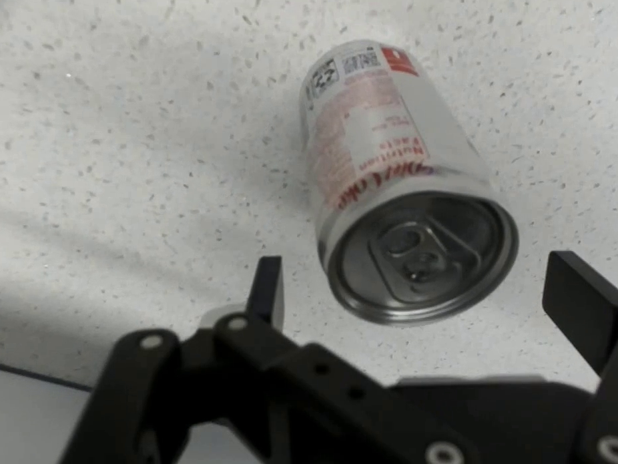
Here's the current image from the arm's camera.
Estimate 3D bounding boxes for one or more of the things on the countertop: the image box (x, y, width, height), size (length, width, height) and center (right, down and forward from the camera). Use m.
- silver soda can: [300, 41, 219, 284], [0.055, 0.051, 0.105], [0.026, -0.027, 0.173] m

